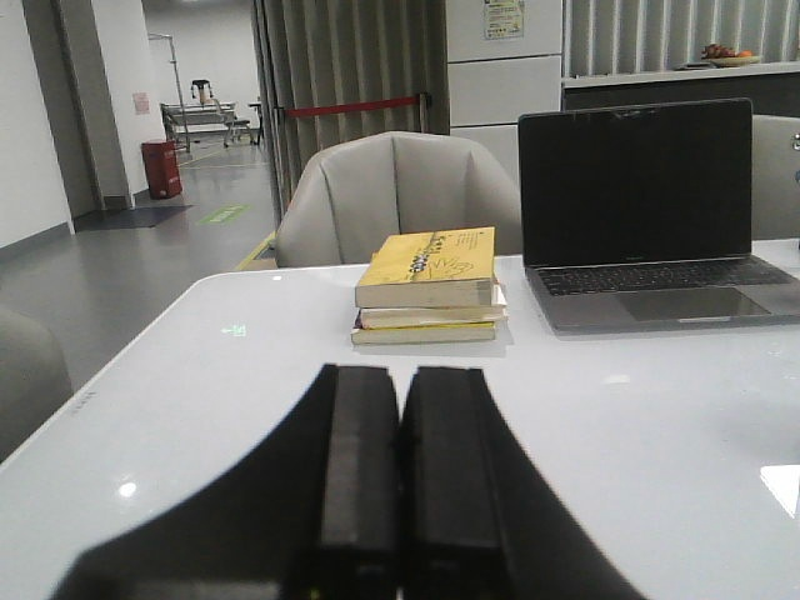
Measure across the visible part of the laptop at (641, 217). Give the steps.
True span ≈ 29.6 cm
Edge pixels: (523, 226), (750, 210)
Span in the image = √((750 − 523)² + (226 − 210)²) = 228 px
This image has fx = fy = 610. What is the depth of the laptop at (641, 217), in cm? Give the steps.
Distance = focal length × true span ÷ span in the image = 610 × 29.6 ÷ 228 = 79.2 cm
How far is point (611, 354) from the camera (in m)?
0.594
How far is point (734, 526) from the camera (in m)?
0.370
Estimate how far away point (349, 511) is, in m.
0.076
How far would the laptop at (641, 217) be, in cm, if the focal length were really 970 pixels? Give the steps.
Distance = focal length × true span ÷ span in the image = 970 × 29.6 ÷ 228 = 125.9 cm
